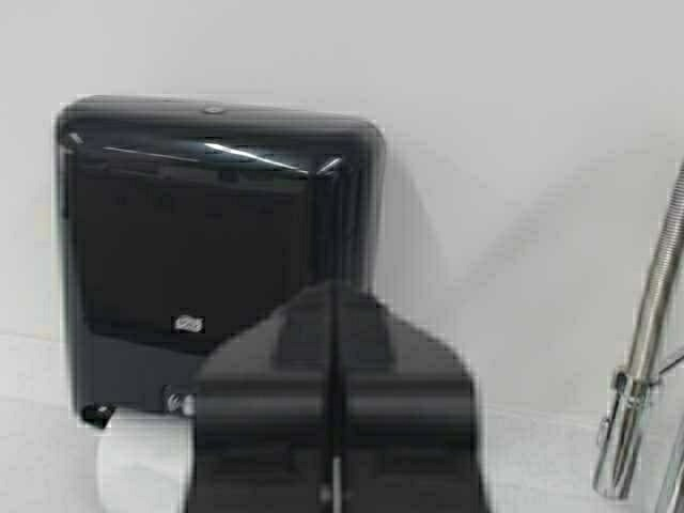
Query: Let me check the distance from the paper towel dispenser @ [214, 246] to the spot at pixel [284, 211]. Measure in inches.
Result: That's roughly 2.9 inches.
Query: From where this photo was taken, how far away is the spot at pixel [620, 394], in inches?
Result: I'd estimate 21.9 inches.
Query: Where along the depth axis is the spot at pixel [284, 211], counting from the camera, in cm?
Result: That's 61.2 centimetres.
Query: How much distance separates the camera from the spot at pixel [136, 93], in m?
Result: Around 0.776 metres.
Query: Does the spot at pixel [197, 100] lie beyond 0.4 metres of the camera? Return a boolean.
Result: True
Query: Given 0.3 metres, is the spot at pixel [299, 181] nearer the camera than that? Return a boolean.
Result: False
